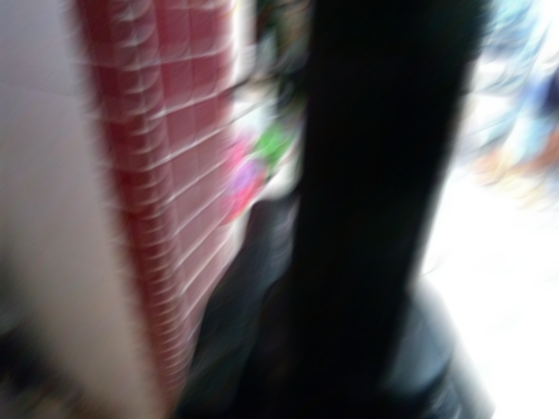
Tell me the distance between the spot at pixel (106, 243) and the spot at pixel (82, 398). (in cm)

About 56.0 cm.

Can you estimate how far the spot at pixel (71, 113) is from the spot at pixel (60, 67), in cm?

About 4.5 cm.

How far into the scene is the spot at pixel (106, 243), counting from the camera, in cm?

About 45.8 cm.

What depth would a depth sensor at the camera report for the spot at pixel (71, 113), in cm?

About 36.8 cm.

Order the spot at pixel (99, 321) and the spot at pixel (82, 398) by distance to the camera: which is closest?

The spot at pixel (99, 321).

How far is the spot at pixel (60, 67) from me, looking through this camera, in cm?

About 34.3 cm.

